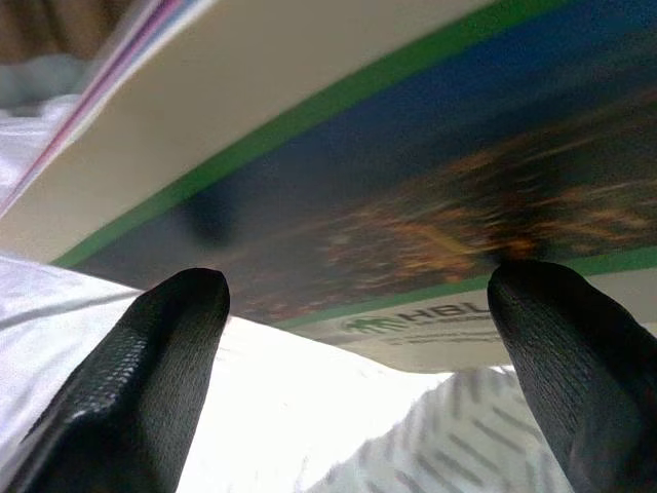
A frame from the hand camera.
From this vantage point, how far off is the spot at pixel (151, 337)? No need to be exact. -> 0.07 meters
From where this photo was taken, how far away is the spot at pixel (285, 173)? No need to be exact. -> 0.07 meters
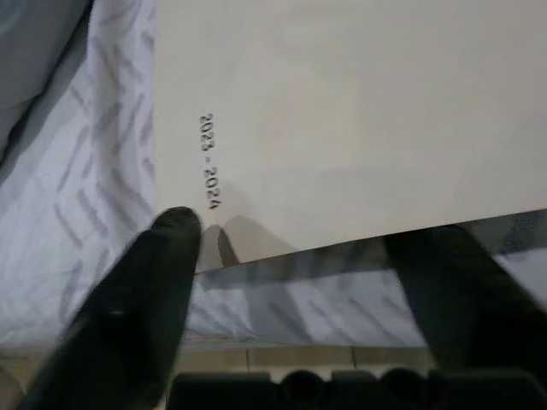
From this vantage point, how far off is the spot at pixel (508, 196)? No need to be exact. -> 0.08 meters
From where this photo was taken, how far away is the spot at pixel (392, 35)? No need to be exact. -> 0.10 meters
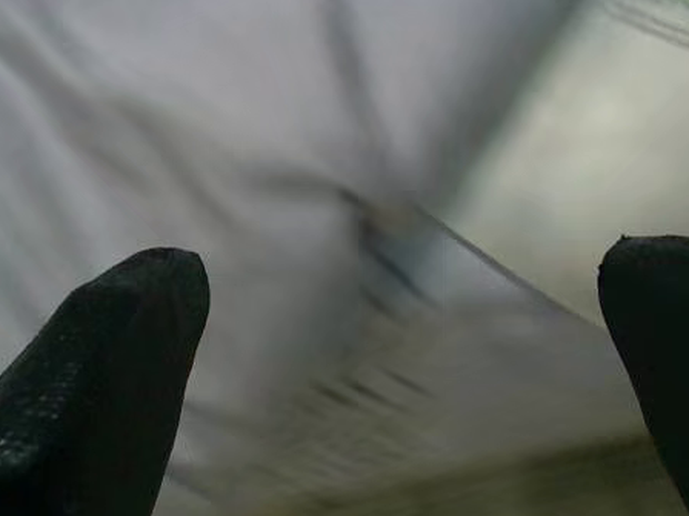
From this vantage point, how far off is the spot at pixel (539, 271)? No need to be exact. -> 0.24 meters
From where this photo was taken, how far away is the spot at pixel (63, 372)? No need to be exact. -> 0.06 meters
